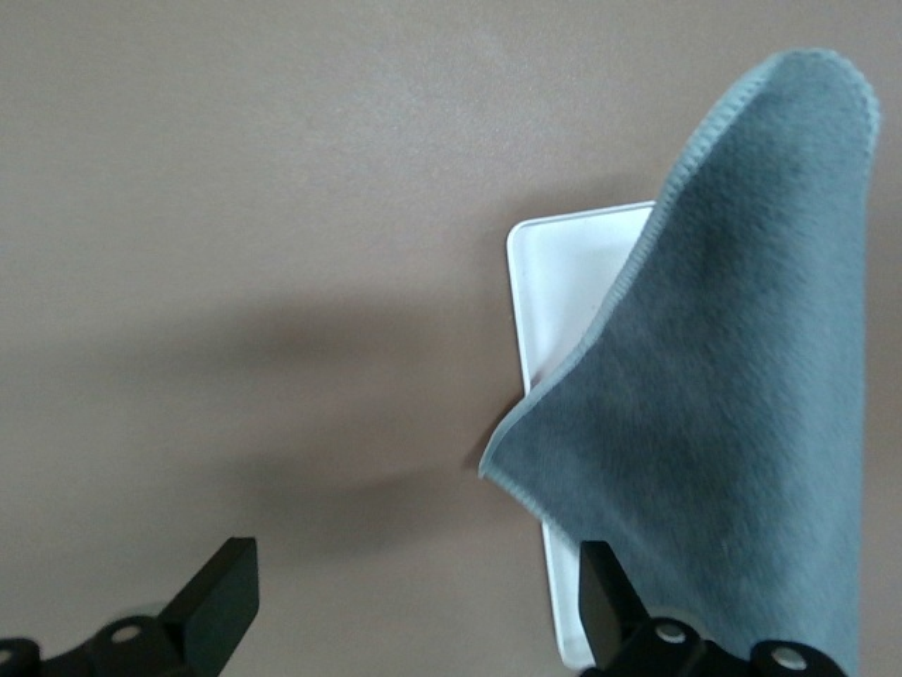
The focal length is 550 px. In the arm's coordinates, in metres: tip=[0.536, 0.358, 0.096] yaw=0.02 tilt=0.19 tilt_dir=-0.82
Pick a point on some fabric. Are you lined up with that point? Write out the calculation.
Fabric: at (691, 440)
Spot straight below the gripper: (406, 429)
Offset right in the image: about 0.085 m
Offset up in the image: about 0.029 m (measured in the arm's xy plane; from this camera angle, the point appears below the landing spot)
Image right, in the arm's axes = (cos(yaw), sin(yaw)) = (cos(0.02), sin(0.02)) = (1.000, 0.020)
Image up, in the arm's axes = (-sin(yaw), cos(yaw)) = (-0.020, 1.000)
Move = offset right * image right + offset up * image up = 0.085 * (1.000, 0.020) + 0.029 * (-0.020, 1.000) = (0.084, 0.031) m
New position = tip + move = (0.536, 0.358) + (0.084, 0.031) = (0.620, 0.389) m
Distance to move = sqrt(0.084^2 + 0.031^2) = 0.090 m
Lined up (within 0.02 m)? 0.090 >= 0.02, so no
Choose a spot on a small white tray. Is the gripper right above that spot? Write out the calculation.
Small white tray: at (565, 260)
Spot straight below the gripper: (406, 429)
Offset right in the image: about 0.077 m
Offset up in the image: about 0.077 m
Image right, in the arm's axes = (cos(yaw), sin(yaw)) = (cos(0.02), sin(0.02)) = (1.000, 0.020)
Image up, in the arm's axes = (-sin(yaw), cos(yaw)) = (-0.020, 1.000)
Move = offset right * image right + offset up * image up = 0.077 * (1.000, 0.020) + 0.077 * (-0.020, 1.000) = (0.075, 0.079) m
New position = tip + move = (0.536, 0.358) + (0.075, 0.079) = (0.611, 0.437) m
Distance to move = sqrt(0.075^2 + 0.079^2) = 0.109 m
Lined up (within 0.02 m)? 0.109 >= 0.02, so no
